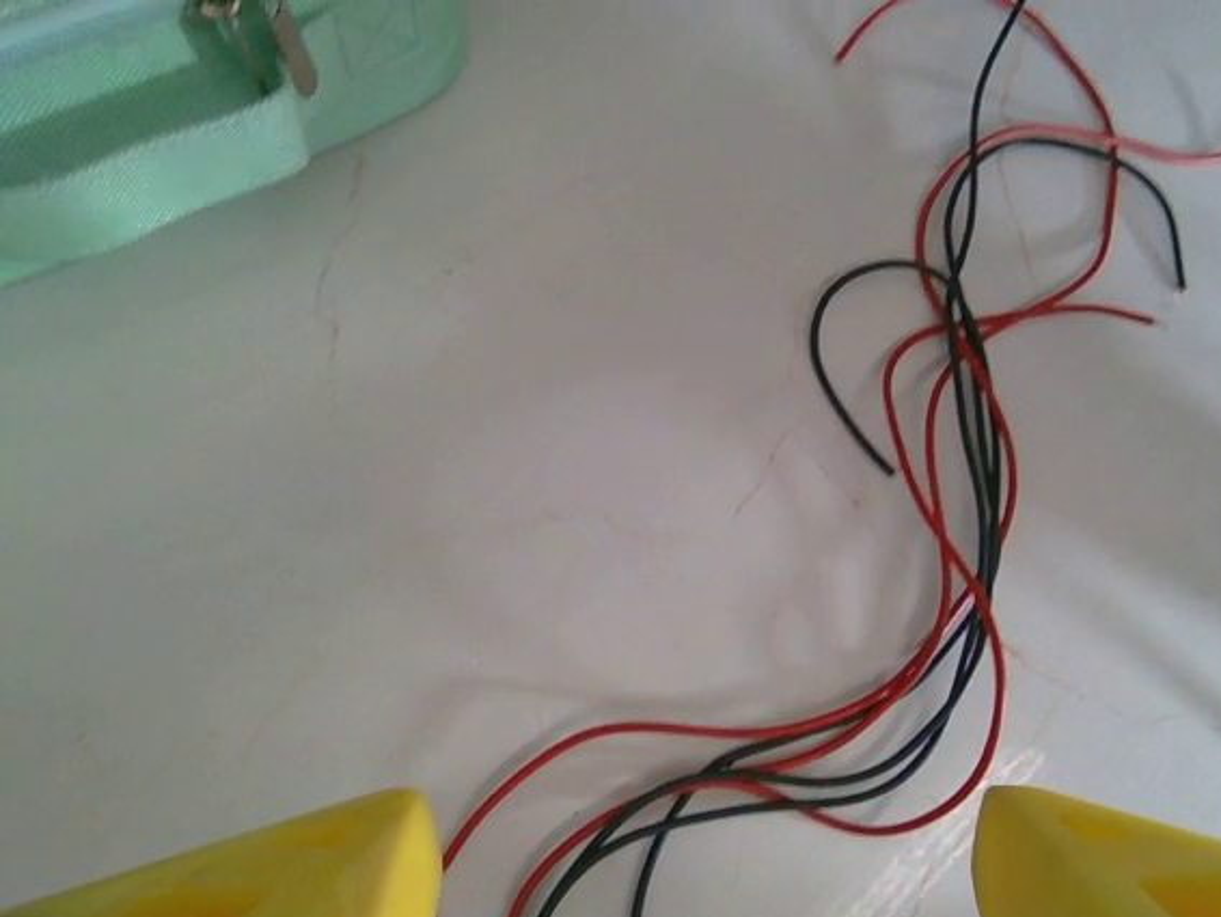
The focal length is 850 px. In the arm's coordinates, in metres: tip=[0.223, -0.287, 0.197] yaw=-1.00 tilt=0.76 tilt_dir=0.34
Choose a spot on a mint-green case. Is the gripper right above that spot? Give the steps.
Mint-green case: pixel (145, 108)
Going straight down, the gripper lands at: (584, 790)
Offset right in the image ≈ -0.129 m
Offset up in the image ≈ 0.179 m
Image right, in the arm's axes = (cos(yaw), sin(yaw)) = (cos(-1.00), sin(-1.00)) = (0.540, -0.841)
Image up, in the arm's axes = (-sin(yaw), cos(yaw)) = (0.841, 0.540)
Move = offset right × image right + offset up × image up = -0.129 × (0.540, -0.841) + 0.179 × (0.841, 0.540) = (0.081, 0.205) m
New position = tip + move = (0.223, -0.287) + (0.081, 0.205) = (0.304, -0.082) m
Distance to move = √(0.081² + 0.205²) = 0.220 m
Lined up (within 0.02 m)? 0.220 ≥ 0.02, so no
